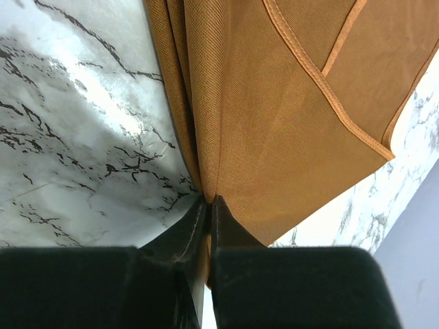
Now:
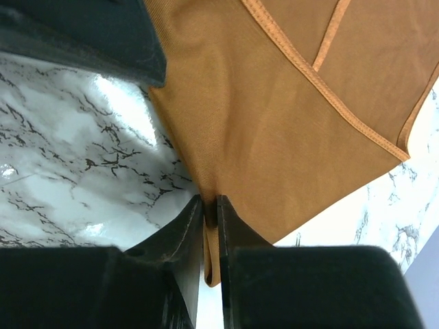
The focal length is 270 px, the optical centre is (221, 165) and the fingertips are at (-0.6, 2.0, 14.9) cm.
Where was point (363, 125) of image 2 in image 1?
[356, 126]
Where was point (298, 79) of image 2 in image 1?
[308, 84]
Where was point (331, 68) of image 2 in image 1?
[337, 72]
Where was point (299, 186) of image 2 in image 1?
[297, 187]
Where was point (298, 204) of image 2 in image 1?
[296, 204]
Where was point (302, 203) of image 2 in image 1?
[299, 203]
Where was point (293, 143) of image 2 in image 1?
[296, 146]
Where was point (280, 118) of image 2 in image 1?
[286, 122]
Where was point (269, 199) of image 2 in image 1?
[270, 201]
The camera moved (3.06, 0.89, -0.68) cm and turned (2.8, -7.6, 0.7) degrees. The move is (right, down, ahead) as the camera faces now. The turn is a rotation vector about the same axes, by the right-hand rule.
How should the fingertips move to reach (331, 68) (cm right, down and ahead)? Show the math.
Match in image 1: (337, 72)
Lens distortion: small
Without the rotation = (337, 72) rotated by (-2.8, 7.6, -0.7) degrees = (379, 79)
Disparity in x = 379 − 331 = 48 px
Pixels from centre = 379 − 221 = 158 px
Depth = (focal length × move right − pixels from centre × move ahead) ÷ disparity = (270 × 3.06 − 158 × (-0.68)) ÷ 48 = (826.2 − (-107.44)) ÷ 48 = 933.64 ÷ 48 = 19.5 cm
Right of the camera ≈ 8.0 cm
Down from the camera ≈ -7.1 cm
From the fingertips = (right, down, depth) − fingertips = (8.0, -7.1, 19.5) − (-0.6, 2.0, 14.9) = (8.6, -9.1, 4.6) cm
Between the fingers? no
